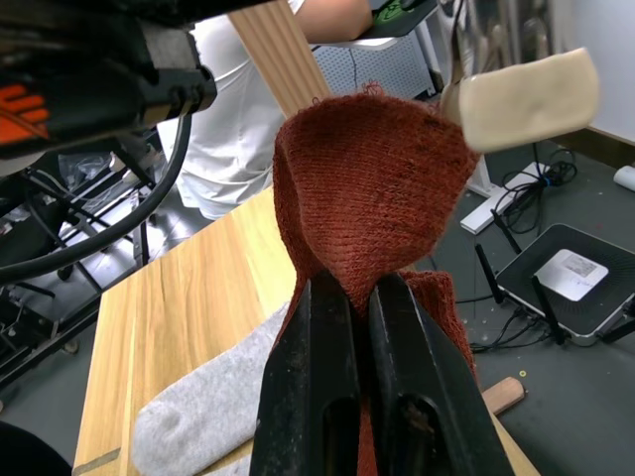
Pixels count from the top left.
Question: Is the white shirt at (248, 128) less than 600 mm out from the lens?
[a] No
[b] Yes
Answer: a

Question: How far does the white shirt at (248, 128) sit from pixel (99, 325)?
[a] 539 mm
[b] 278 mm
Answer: a

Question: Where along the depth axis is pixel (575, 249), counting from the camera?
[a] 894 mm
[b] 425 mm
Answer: a

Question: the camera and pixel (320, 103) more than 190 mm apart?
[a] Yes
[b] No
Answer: b

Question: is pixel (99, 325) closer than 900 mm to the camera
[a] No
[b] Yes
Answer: b

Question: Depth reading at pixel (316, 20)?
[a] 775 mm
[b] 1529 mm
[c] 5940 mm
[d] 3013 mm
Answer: a

